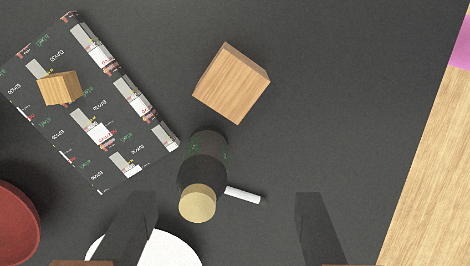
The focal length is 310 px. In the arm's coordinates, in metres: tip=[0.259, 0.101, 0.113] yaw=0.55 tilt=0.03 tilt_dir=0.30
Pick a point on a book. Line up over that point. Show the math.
Book: at (98, 118)
Going straight down, the gripper lands at: (229, 108)
Gap right in the picture ≈ -0.145 m
Gap up in the picture ≈ -0.022 m
Picture right, in the arm's axes = (cos(yaw), sin(yaw)) = (cos(0.55), sin(0.55)) = (0.853, 0.523)
Picture up, in the arm's axes = (-sin(yaw), cos(yaw)) = (-0.523, 0.853)
Move = gap right × picture right + gap up × picture up = -0.145 × (0.853, 0.523) + (-0.022) × (-0.523, 0.853) = (-0.112, -0.095) m
Target = tip + move = (0.259, 0.101) + (-0.112, -0.095) = (0.147, 0.006) m
Distance to move = √((-0.112)² + (-0.095)²) = 0.147 m
Lined up to begin with (within 0.02 m)? 0.147 ≥ 0.02, so no
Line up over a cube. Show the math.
Cube: at (60, 87)
Going straight down, the gripper lands at: (229, 108)
Gap right in the picture ≈ -0.163 m
Gap up in the picture ≈ 0.019 m
Picture right, in the arm's axes = (cos(yaw), sin(yaw)) = (cos(0.55), sin(0.55)) = (0.853, 0.523)
Picture up, in the arm's axes = (-sin(yaw), cos(yaw)) = (-0.523, 0.853)
Move = gap right × picture right + gap up × picture up = -0.163 × (0.853, 0.523) + 0.019 × (-0.523, 0.853) = (-0.149, -0.069) m
Target = tip + move = (0.259, 0.101) + (-0.149, -0.069) = (0.110, 0.032) m
Distance to move = √((-0.149)² + (-0.069)²) = 0.164 m
Lined up to begin with (within 0.02 m)? 0.164 ≥ 0.02, so no
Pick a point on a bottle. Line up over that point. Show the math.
Bottle: at (203, 173)
Going straight down, the gripper lands at: (229, 108)
Gap right in the picture ≈ -0.023 m
Gap up in the picture ≈ -0.043 m
Picture right, in the arm's axes = (cos(yaw), sin(yaw)) = (cos(0.55), sin(0.55)) = (0.853, 0.523)
Picture up, in the arm's axes = (-sin(yaw), cos(yaw)) = (-0.523, 0.853)
Move = gap right × picture right + gap up × picture up = -0.023 × (0.853, 0.523) + (-0.043) × (-0.523, 0.853) = (0.003, -0.049) m
Target = tip + move = (0.259, 0.101) + (0.003, -0.049) = (0.262, 0.052) m
Distance to move = √(0.003² + (-0.049)²) = 0.049 m
Lined up to begin with (within 0.02 m)? 0.049 ≥ 0.02, so no
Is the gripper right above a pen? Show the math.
Pen: at (246, 195)
Going straight down, the gripper lands at: (229, 108)
Gap right in the picture ≈ 0.017 m
Gap up in the picture ≈ -0.129 m
Picture right, in the arm's axes = (cos(yaw), sin(yaw)) = (cos(0.55), sin(0.55)) = (0.853, 0.523)
Picture up, in the arm's axes = (-sin(yaw), cos(yaw)) = (-0.523, 0.853)
Move = gap right × picture right + gap up × picture up = 0.017 × (0.853, 0.523) + (-0.129) × (-0.523, 0.853) = (0.082, -0.101) m
Target = tip + move = (0.259, 0.101) + (0.082, -0.101) = (0.341, 0.000) m
Distance to move = √(0.082² + (-0.101)²) = 0.130 m
Lined up (within 0.02 m)? 0.130 ≥ 0.02, so no
